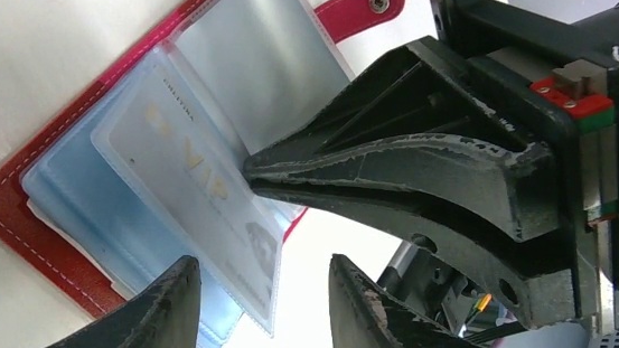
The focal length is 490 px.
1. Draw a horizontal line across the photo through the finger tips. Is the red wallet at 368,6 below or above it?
above
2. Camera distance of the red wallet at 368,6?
21.5 centimetres
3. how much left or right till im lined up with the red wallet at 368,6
right by 4.7 centimetres
